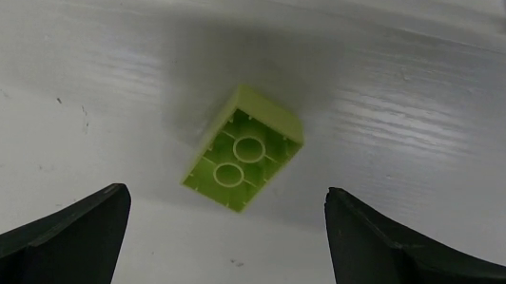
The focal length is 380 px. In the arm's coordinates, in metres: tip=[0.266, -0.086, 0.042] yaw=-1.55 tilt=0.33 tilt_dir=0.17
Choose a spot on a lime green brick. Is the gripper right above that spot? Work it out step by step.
Lime green brick: pixel (255, 135)
Going straight down, the gripper lands at: (225, 176)
Gap right in the picture ≈ 0.012 m
Gap up in the picture ≈ 0.021 m
Picture right, in the arm's axes = (cos(yaw), sin(yaw)) = (cos(-1.55), sin(-1.55)) = (0.021, -1.000)
Picture up, in the arm's axes = (-sin(yaw), cos(yaw)) = (1.000, 0.021)
Move = gap right * picture right + gap up * picture up = 0.012 * (0.021, -1.000) + 0.021 * (1.000, 0.021) = (0.021, -0.012) m
Goal = tip + move = (0.266, -0.086) + (0.021, -0.012) = (0.287, -0.098) m
Distance to move = sqrt(0.021^2 + (-0.012)^2) = 0.024 m
Lined up (within 0.02 m)? 0.024 >= 0.02, so no
